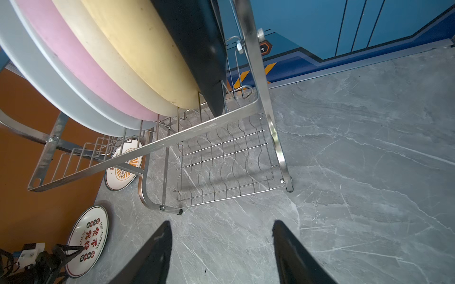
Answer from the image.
in this photo, which way does the pink plate at <40, 11> have to slide to end up at the dish rack at <225, 165>: right or left?

Right.

To be at the pink plate at <40, 11>, must the dish rack at <225, 165> go farther from the camera or closer to it?

Closer.

Toward the pink plate at <40, 11>, does the dish rack at <225, 165> need to move up or down in the image?

Up.

